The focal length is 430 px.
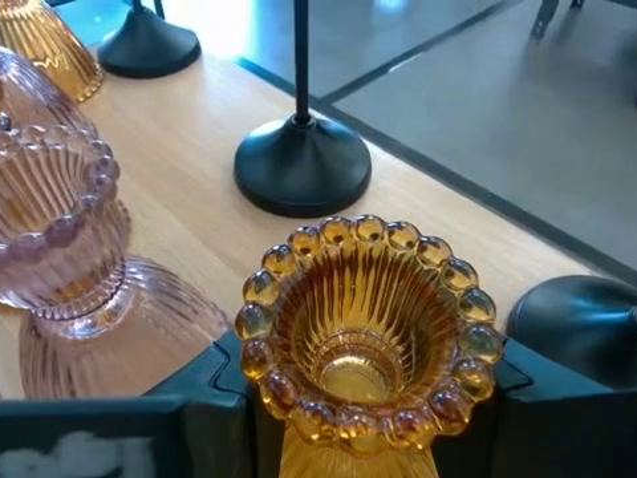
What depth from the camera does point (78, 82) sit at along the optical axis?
259mm

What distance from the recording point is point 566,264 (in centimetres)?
18.3

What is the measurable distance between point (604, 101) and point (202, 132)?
2395 millimetres

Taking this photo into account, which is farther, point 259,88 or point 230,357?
point 259,88

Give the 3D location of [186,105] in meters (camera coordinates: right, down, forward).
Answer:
(-0.079, -0.080, 0.258)

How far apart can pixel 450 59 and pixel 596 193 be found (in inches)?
43.26

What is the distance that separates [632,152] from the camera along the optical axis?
1822 mm

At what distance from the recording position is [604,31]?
2528 millimetres

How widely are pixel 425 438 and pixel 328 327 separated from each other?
0.029m

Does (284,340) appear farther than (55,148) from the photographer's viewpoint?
No

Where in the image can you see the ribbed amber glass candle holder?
[365, 331]

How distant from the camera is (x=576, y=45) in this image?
242.0 centimetres

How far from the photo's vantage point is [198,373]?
6.4 cm

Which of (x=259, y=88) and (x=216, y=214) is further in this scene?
(x=259, y=88)

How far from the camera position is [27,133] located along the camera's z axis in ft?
0.300

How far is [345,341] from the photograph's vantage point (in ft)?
0.282

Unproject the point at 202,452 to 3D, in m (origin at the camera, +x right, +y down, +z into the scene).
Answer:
(-0.011, 0.020, 0.040)

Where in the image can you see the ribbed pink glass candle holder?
(31, 218)
